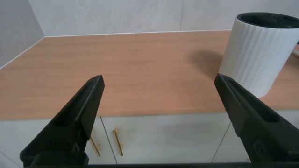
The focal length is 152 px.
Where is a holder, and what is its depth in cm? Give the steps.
Position in the image: (257, 51)
Endpoints: (231, 30), (285, 62)
Size in pixels = sqrt((285 - 231)^2 + (62 - 30)^2) = 63 px
Physical size: about 15.2 cm
Distance from the camera = focal length * physical size / size in pixels = 152 * 15.2 / 63 = 36.7 cm
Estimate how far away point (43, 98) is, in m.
0.446
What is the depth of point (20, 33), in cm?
70.4
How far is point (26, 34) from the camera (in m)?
0.739
